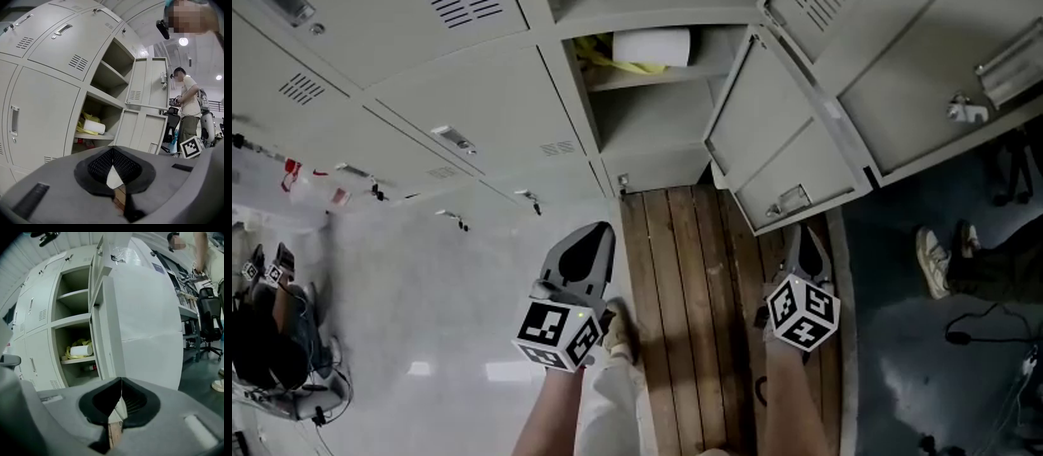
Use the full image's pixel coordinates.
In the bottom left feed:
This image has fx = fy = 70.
1. please estimate depth for pixel (x=67, y=346)
[cm] Tell me briefly.
Looks like 50 cm.
2. Report the point-to-point distance between pixel (x=83, y=304) and pixel (x=159, y=311). [cm] Tell me briefly.
About 61 cm.
3. Estimate the camera's range to pixel (x=159, y=311). [cm] Tell me briefly.
Estimated at 29 cm.
4. From this vantage point, how far off is pixel (x=170, y=312)? [cm] Answer in a sentence.
That's 29 cm.
5. Camera distance of pixel (x=70, y=345)? [cm] Answer in a sentence.
It's roughly 56 cm from the lens.
